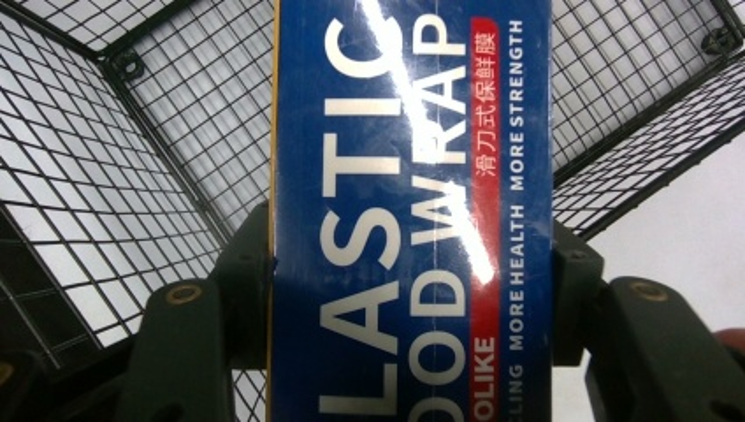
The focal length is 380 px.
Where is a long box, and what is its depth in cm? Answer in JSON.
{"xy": [408, 211], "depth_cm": 7.4}
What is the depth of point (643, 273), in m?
0.22
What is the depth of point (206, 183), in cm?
21.9
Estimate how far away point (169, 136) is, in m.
0.22
